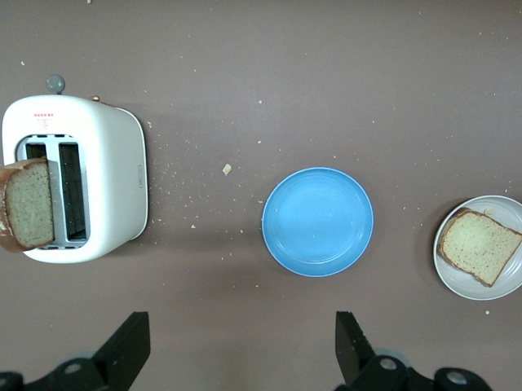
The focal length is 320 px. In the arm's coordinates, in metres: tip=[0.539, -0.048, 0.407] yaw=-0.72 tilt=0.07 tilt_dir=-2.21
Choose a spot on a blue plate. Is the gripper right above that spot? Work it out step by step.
Blue plate: at (318, 213)
Spot straight below the gripper: (256, 197)
Gap right in the picture ≈ 0.111 m
Gap up in the picture ≈ -0.031 m
Picture right, in the arm's axes = (cos(yaw), sin(yaw)) = (cos(-0.72), sin(-0.72)) = (0.752, -0.659)
Picture up, in the arm's axes = (-sin(yaw), cos(yaw)) = (0.659, 0.752)
Move = gap right * picture right + gap up * picture up = 0.111 * (0.752, -0.659) + (-0.031) * (0.659, 0.752) = (0.063, -0.096) m
Target = tip + move = (0.539, -0.048) + (0.063, -0.096) = (0.602, -0.144) m
Distance to move = sqrt(0.063^2 + (-0.096)^2) = 0.115 m
Lined up (within 0.02 m)? 0.115 >= 0.02, so no
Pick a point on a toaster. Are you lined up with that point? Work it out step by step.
Toaster: at (91, 140)
Spot straight below the gripper: (256, 197)
Gap right in the picture ≈ -0.206 m
Gap up in the picture ≈ 0.103 m
Picture right, in the arm's axes = (cos(yaw), sin(yaw)) = (cos(-0.72), sin(-0.72)) = (0.752, -0.659)
Picture up, in the arm's axes = (-sin(yaw), cos(yaw)) = (0.659, 0.752)
Move = gap right * picture right + gap up * picture up = -0.206 * (0.752, -0.659) + 0.103 * (0.659, 0.752) = (-0.087, 0.213) m
Target = tip + move = (0.539, -0.048) + (-0.087, 0.213) = (0.452, 0.165) m
Distance to move = sqrt((-0.087)^2 + 0.213^2) = 0.230 m
Lined up (within 0.02 m)? 0.230 >= 0.02, so no
